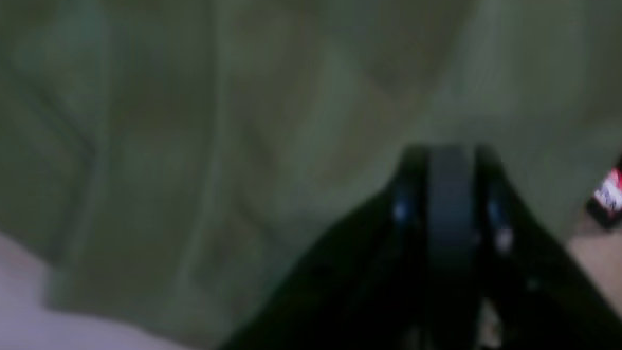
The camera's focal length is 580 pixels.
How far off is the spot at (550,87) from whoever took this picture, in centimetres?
The camera is 14.1 cm from the spot at (550,87).
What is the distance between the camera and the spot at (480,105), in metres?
The spot at (480,105) sits about 0.144 m away.
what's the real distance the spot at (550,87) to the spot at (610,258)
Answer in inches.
About 38.7 in, straight-line.
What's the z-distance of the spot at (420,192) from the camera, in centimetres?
Approximately 9.8 cm.
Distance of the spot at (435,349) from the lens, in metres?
Roughly 0.096 m from the viewpoint.
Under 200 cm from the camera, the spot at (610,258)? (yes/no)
Yes.
